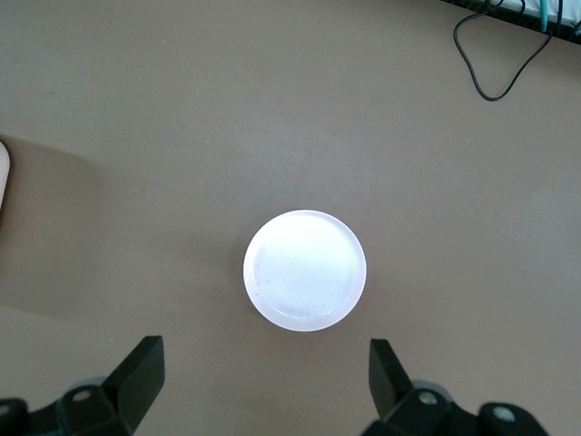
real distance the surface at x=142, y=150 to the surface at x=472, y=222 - 52.3 cm.
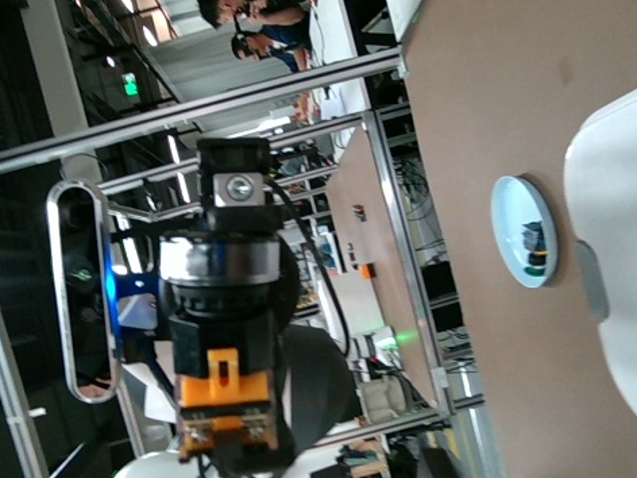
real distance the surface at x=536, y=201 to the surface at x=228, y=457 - 65.1 cm.
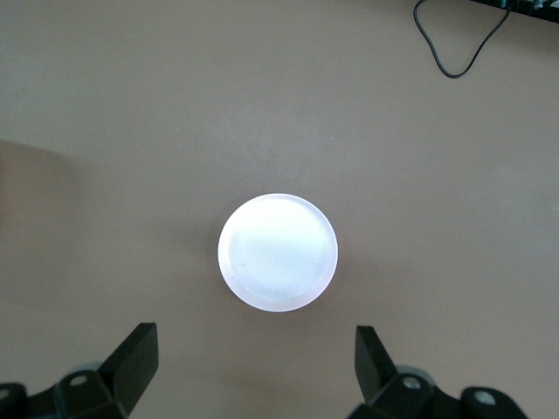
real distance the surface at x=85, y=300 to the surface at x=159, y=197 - 21.1 cm.
